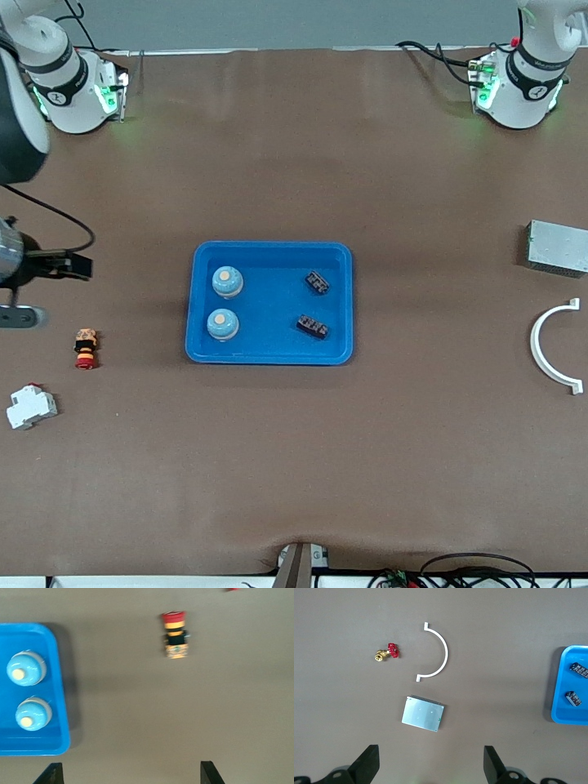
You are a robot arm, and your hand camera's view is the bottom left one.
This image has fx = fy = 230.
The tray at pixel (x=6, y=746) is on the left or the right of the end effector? Left
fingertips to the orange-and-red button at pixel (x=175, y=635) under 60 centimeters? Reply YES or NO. YES
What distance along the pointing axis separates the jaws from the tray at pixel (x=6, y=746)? Approximately 30.6 centimeters
